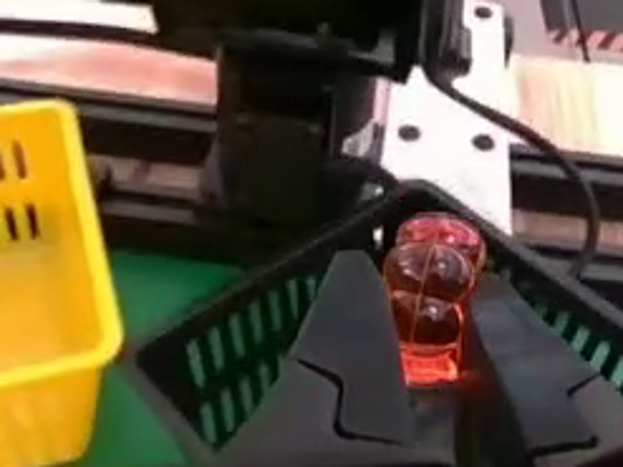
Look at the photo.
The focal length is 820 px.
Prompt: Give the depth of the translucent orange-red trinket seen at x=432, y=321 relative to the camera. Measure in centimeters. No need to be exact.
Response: 9

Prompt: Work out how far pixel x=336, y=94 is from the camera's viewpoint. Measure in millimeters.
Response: 261

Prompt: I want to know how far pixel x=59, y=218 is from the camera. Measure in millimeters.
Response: 290

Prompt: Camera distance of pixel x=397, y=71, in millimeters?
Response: 255

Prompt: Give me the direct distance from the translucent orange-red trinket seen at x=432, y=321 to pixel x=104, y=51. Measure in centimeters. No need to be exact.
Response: 34

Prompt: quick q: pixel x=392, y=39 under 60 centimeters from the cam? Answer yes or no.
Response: Yes

